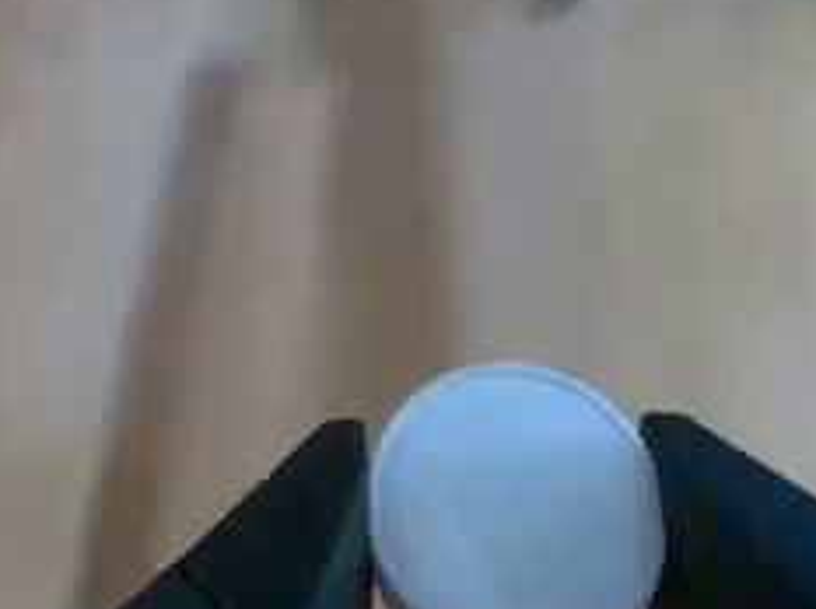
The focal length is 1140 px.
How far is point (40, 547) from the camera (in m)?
0.25
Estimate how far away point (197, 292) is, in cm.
29.9
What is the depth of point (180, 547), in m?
0.26
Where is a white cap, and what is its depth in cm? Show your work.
Position in the image: (509, 484)
Endpoints: (372, 525), (660, 525)
Size in pixels = 660 - 372 = 288 px
Actual size ≈ 2.3 cm
Distance = focal length * actual size / size in pixels = 1140 * 2.3 / 288 = 9.1 cm
